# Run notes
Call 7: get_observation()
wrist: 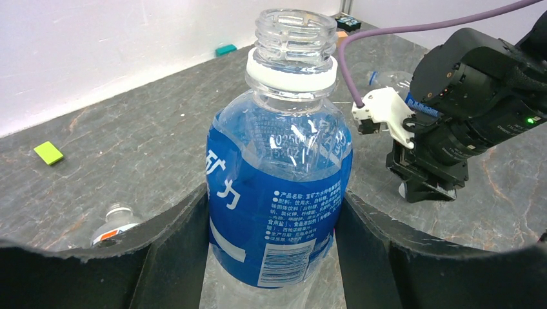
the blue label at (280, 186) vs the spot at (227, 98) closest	the blue label at (280, 186)
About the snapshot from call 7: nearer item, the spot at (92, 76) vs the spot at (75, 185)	the spot at (75, 185)
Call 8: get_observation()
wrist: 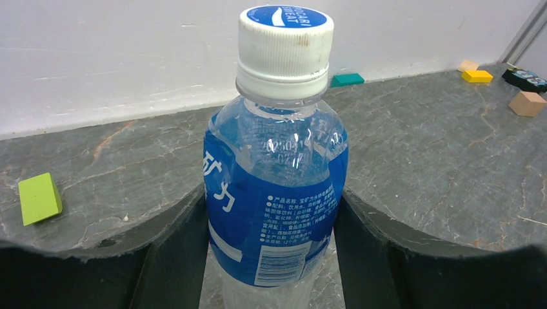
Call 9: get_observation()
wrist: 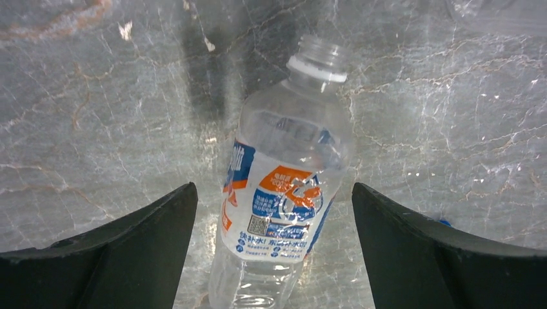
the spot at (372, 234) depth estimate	11.7 centimeters
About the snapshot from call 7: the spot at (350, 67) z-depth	67.1 centimeters
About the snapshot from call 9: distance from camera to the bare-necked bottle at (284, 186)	13.9 centimeters
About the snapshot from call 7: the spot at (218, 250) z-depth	12.7 centimeters
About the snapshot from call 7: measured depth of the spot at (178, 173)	45.2 centimeters
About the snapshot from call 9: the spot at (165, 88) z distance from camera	17.6 centimeters
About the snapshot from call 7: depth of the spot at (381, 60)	69.4 centimeters
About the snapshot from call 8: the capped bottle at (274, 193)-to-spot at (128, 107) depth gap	28.0 centimeters
